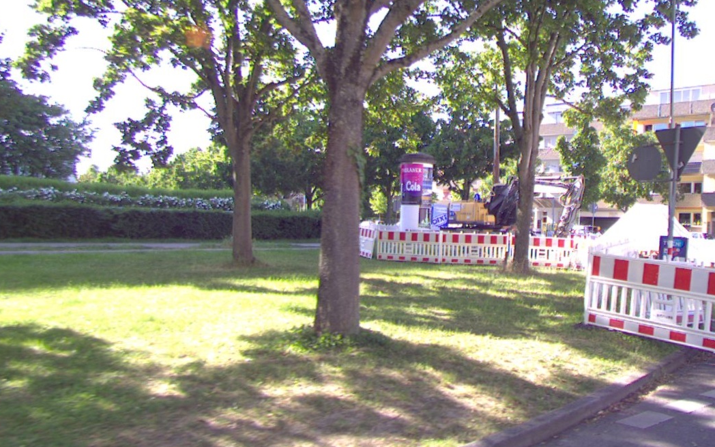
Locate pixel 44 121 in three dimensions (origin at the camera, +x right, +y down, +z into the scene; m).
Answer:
(-17.50, -5.54, 39.90)

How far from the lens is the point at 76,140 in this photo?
41520mm

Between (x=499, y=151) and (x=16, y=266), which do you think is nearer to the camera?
(x=16, y=266)

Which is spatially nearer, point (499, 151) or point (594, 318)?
point (594, 318)

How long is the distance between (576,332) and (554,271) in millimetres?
9067

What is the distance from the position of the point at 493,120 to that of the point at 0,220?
1022 inches

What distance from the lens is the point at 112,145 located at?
2030 cm

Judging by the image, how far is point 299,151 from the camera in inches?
2150

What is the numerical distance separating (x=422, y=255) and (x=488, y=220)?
28.6 ft

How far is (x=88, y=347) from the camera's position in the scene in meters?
7.25

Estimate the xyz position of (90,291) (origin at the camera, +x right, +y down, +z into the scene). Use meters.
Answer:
(-4.39, 1.08, 11.67)

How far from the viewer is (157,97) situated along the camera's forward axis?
20.0 metres

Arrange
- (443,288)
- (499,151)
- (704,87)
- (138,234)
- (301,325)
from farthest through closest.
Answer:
1. (704,87)
2. (499,151)
3. (138,234)
4. (443,288)
5. (301,325)

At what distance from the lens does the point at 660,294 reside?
30.1 feet

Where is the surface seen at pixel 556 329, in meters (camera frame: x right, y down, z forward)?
(2.53, 1.30, 8.42)

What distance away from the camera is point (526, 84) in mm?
15658

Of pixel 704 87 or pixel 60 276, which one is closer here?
pixel 60 276

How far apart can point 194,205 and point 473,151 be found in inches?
600

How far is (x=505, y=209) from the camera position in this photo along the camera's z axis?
2978 centimetres

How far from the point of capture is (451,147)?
38.8 metres

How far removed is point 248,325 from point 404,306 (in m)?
2.78

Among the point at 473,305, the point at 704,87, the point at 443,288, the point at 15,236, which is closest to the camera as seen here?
the point at 473,305

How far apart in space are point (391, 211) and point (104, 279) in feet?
122
